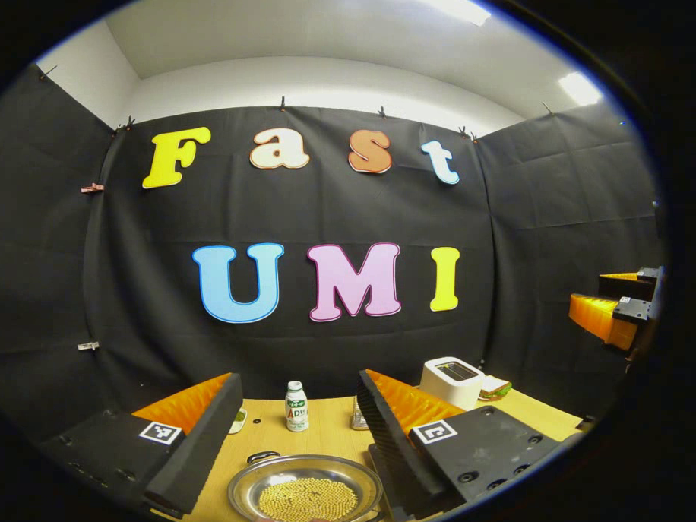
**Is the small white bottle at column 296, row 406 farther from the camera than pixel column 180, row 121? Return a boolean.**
False

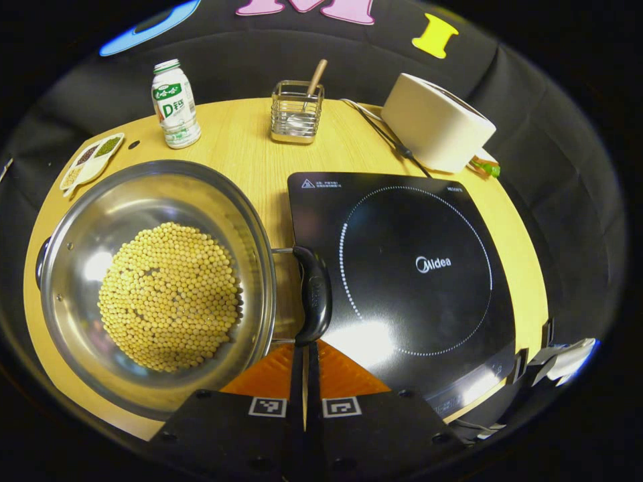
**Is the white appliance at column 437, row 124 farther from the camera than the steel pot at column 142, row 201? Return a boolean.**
True

